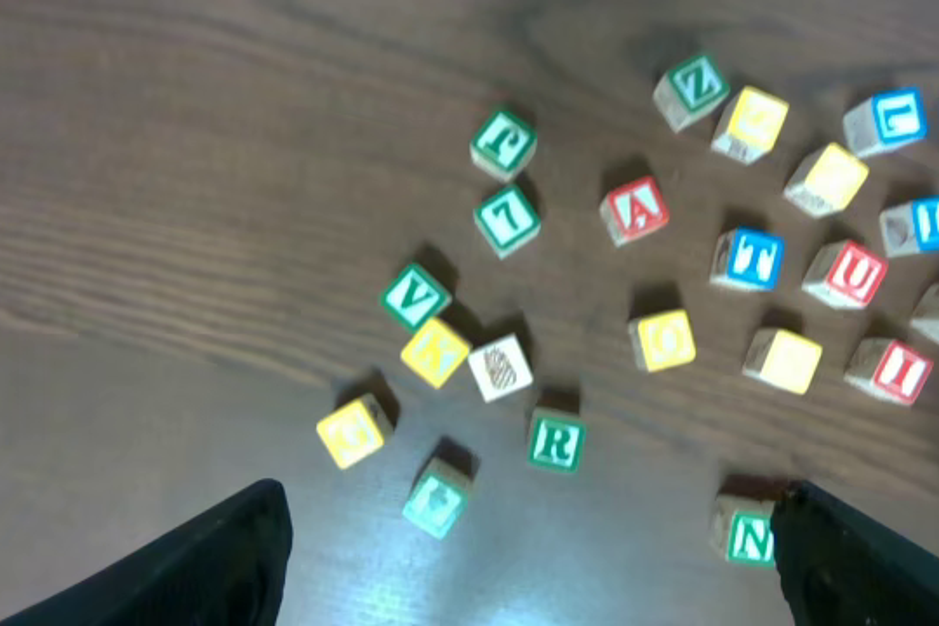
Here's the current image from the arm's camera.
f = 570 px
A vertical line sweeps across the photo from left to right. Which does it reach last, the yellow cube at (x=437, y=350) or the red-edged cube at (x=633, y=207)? the red-edged cube
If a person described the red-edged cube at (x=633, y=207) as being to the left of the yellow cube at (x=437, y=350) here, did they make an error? yes
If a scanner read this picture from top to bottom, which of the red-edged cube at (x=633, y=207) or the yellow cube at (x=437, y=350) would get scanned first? the red-edged cube
